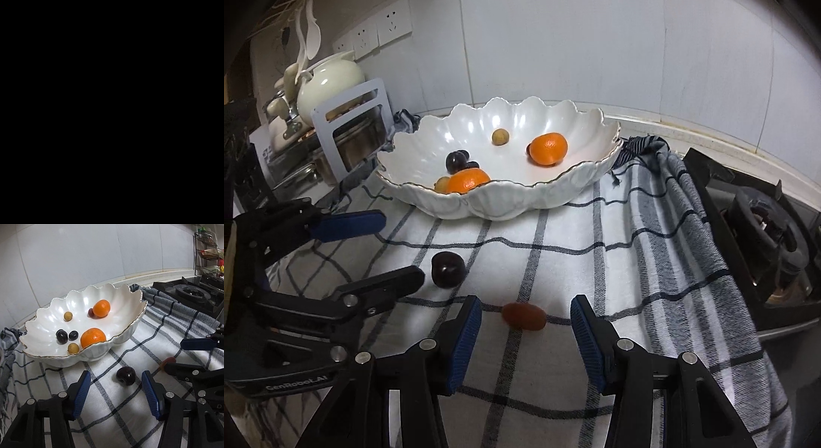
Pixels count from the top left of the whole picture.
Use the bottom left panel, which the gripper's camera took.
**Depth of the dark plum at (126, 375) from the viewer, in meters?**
I'd estimate 0.153 meters.

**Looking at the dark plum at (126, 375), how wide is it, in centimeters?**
Just about 2.9 centimeters.

